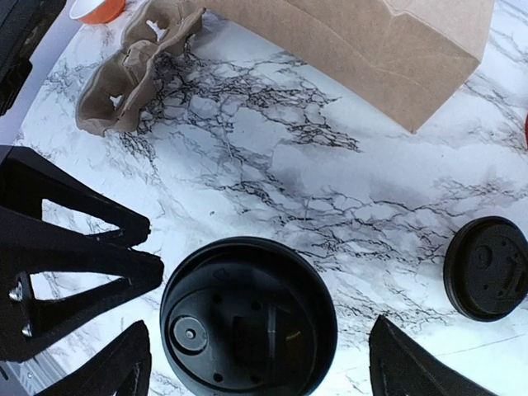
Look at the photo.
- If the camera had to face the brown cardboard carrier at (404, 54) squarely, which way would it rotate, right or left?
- right
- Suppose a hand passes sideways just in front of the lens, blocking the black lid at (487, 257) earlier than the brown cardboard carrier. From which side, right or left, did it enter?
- right
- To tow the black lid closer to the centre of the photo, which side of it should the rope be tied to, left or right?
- left
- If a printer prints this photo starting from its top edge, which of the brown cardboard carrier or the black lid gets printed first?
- the brown cardboard carrier
